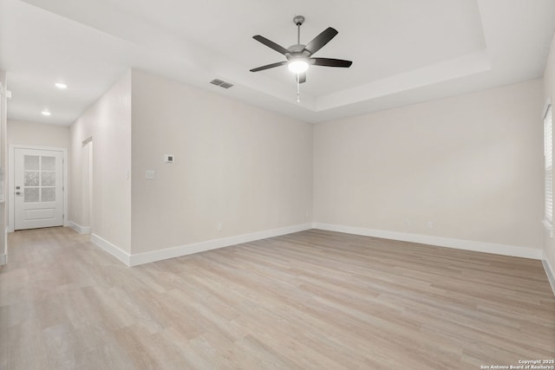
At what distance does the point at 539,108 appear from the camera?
401 centimetres

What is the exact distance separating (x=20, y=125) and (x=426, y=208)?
9.72m

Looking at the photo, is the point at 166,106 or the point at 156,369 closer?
the point at 156,369

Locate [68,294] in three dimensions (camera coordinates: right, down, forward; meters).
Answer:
(-2.17, 1.13, 2.69)

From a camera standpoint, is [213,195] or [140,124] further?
[213,195]

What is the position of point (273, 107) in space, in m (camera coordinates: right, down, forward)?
(-0.08, -1.63, 5.48)

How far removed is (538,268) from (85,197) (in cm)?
855

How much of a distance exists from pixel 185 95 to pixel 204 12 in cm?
155

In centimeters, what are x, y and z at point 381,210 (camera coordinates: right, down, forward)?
(227, 55, 567)

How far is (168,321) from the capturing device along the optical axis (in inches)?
85.1

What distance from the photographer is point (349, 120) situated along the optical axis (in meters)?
6.21

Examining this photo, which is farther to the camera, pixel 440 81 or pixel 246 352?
pixel 440 81

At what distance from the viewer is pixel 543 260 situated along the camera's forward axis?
3805mm

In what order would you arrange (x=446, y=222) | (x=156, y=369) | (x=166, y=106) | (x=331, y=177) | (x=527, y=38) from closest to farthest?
(x=156, y=369) < (x=527, y=38) < (x=166, y=106) < (x=446, y=222) < (x=331, y=177)

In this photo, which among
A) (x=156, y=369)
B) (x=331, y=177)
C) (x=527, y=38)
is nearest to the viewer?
(x=156, y=369)

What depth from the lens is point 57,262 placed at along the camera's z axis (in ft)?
12.3

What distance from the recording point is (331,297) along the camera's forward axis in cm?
261

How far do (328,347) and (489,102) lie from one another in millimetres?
4871

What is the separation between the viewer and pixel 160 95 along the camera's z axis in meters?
3.93

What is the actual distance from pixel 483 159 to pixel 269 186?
3.97 metres

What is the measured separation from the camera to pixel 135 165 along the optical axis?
3.69m

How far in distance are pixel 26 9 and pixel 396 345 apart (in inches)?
173

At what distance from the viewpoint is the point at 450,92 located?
4547 mm
